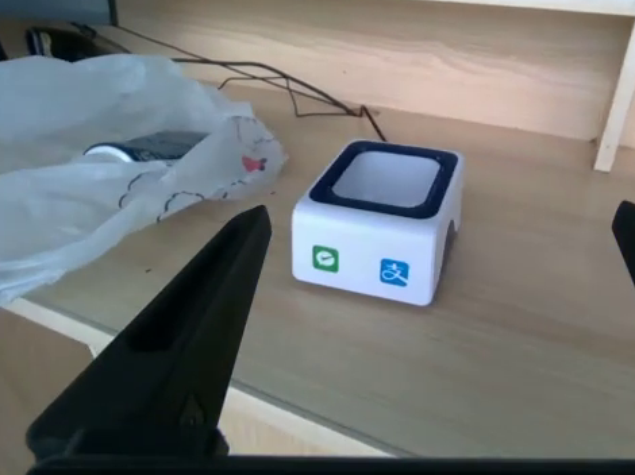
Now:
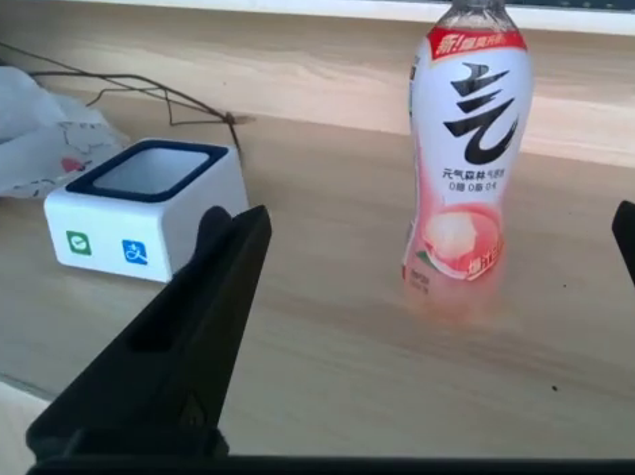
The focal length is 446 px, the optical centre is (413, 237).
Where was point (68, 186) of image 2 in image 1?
[311, 195]
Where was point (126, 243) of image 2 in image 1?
[385, 262]
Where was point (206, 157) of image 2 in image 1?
[435, 163]
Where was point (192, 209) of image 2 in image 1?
[443, 224]
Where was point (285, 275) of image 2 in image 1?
[534, 299]
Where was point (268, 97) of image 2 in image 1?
[393, 89]
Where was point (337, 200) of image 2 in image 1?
[528, 208]
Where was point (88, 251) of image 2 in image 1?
[335, 268]
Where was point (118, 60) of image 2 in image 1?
[229, 46]
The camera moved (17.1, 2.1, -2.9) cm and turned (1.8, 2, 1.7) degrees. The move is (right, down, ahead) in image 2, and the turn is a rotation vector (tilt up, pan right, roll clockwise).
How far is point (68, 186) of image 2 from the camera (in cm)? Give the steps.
Match in image 1: (311, 195)
Lens distortion: small
With the camera's turn undone = (311, 195) rotated by (-1.8, -2, -1.7) degrees = (294, 212)
Shift in x = 294 − 68 = 226 px
Pixels from centre = 294 − 413 = -119 px
Depth = (focal length × move right − pixels from centre × move ahead) / shift = (446 × 17.1 − (-119) × (-2.9)) / 226 = (7626.6 − 345.1) / 226 = 7281.5 / 226 = 32.2 cm
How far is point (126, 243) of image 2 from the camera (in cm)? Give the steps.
Match in image 1: (385, 262)
Lens distortion: small
With the camera's turn undone = (385, 262) rotated by (-1.8, -2, -1.7) degrees = (370, 277)
Shift in x = 370 − 126 = 244 px
Pixels from centre = 370 − 413 = -43 px
Depth = (focal length × move right − pixels from centre × move ahead) / shift = (446 × 17.1 − (-43) × (-2.9)) / 244 = (7626.6 − 124.7) / 244 = 7501.9 / 244 = 30.7 cm
